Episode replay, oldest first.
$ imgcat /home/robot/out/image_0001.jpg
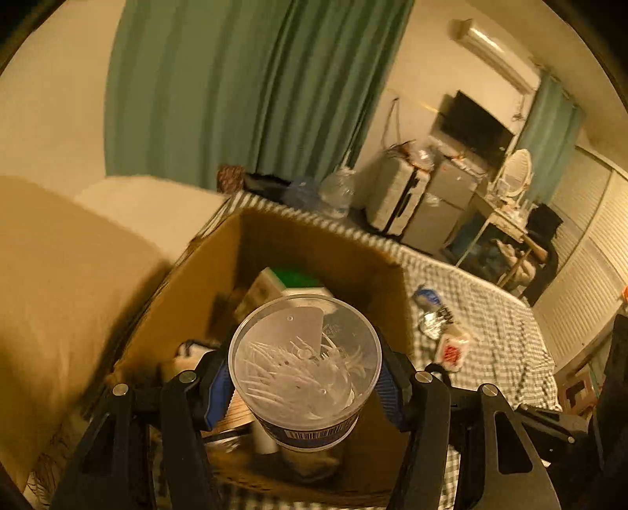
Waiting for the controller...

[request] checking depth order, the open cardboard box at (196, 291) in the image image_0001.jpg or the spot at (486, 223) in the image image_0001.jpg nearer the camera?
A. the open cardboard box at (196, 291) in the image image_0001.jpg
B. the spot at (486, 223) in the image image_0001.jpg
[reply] A.
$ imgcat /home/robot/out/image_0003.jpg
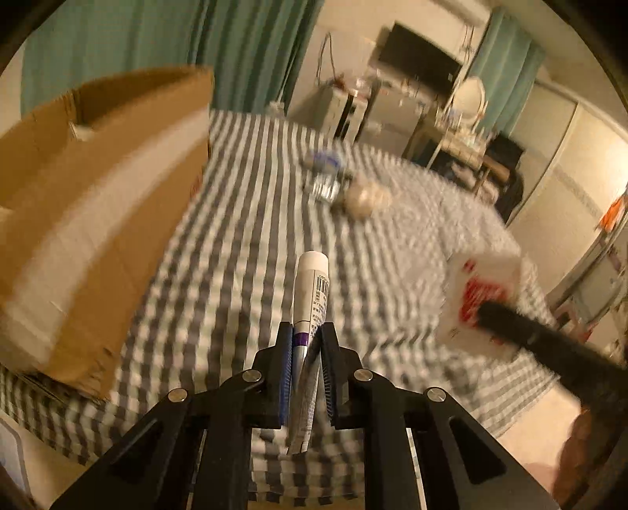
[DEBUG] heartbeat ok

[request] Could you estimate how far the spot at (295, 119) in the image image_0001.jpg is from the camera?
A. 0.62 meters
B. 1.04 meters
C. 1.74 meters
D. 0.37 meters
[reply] C.
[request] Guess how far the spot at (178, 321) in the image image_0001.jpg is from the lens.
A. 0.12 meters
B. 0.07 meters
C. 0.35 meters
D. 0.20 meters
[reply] D.
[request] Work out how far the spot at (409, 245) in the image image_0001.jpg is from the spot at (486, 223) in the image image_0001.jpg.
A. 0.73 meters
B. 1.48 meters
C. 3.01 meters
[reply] A.
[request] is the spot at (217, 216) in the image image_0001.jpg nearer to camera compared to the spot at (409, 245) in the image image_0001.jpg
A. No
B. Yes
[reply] B.
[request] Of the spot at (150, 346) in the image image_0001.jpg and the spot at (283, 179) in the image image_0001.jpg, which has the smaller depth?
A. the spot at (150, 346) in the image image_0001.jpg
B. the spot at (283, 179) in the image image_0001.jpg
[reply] A.
